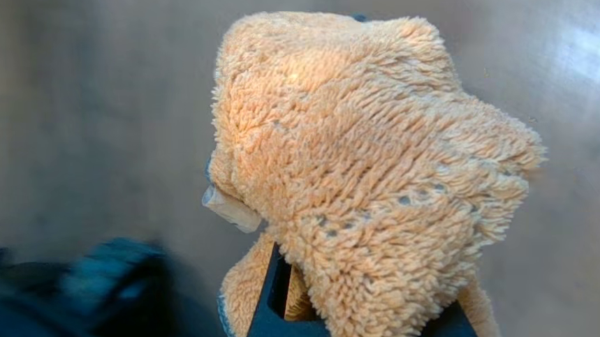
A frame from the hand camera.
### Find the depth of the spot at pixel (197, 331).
It's roughly 0.580 m from the lens.

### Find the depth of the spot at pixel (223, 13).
It's roughly 0.445 m from the lens.

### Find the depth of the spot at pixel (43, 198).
It's roughly 0.618 m from the lens.

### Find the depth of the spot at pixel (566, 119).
It's roughly 0.353 m from the lens.

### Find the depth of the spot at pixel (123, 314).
It's roughly 0.487 m from the lens.

